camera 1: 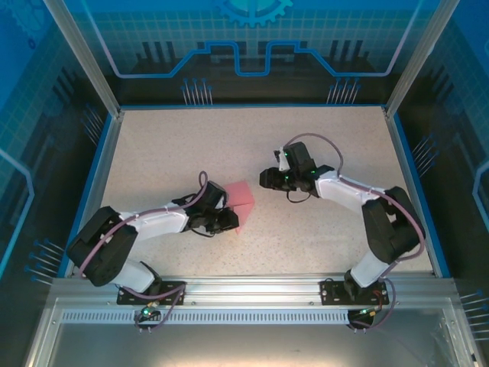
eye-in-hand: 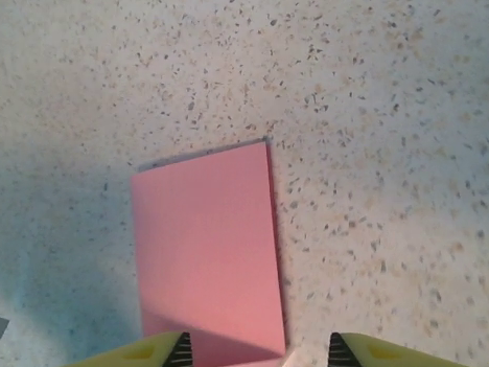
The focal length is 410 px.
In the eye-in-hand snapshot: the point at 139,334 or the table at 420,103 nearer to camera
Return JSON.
{"result": "table at 420,103"}
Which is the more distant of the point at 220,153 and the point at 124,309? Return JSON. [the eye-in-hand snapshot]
{"result": "point at 124,309"}
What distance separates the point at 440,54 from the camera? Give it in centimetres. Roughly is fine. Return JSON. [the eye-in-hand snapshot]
{"result_cm": 16}
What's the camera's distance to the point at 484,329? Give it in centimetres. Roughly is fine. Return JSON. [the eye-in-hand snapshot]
{"result_cm": 14}
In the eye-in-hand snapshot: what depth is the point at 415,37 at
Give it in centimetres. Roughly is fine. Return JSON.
{"result_cm": 16}
